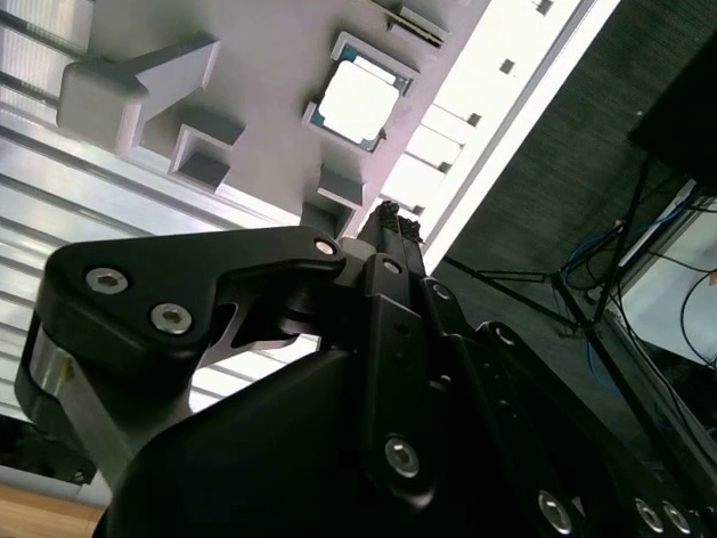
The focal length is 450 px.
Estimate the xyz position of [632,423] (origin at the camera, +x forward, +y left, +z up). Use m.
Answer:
(1.769, -1.073, -0.606)

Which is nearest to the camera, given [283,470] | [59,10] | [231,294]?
[283,470]

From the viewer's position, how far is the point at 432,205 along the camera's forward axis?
35.9cm

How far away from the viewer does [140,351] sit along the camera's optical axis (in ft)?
0.222

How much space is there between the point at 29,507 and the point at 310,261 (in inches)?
39.25

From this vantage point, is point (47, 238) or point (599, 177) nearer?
point (47, 238)

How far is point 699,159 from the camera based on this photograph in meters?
0.984

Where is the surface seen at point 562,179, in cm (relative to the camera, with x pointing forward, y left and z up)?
(123.5, -55.8, 24.5)

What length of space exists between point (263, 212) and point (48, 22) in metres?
0.186

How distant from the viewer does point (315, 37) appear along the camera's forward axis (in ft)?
0.939

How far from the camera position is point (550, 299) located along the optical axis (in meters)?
1.396

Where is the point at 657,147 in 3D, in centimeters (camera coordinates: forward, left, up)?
(111.2, -73.9, 30.1)

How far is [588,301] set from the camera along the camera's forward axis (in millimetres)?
1402

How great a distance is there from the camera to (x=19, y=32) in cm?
29.0

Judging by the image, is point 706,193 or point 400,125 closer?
point 400,125

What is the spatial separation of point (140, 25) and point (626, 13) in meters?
1.122

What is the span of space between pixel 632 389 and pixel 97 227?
97.2cm

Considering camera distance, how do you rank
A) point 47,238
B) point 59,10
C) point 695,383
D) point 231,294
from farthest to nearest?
1. point 695,383
2. point 47,238
3. point 59,10
4. point 231,294

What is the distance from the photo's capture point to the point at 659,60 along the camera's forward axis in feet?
3.496

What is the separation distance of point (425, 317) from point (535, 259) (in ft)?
4.485

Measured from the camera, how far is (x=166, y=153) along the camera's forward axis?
0.330 metres

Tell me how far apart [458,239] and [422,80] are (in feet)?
3.508

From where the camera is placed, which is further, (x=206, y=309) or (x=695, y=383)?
(x=695, y=383)
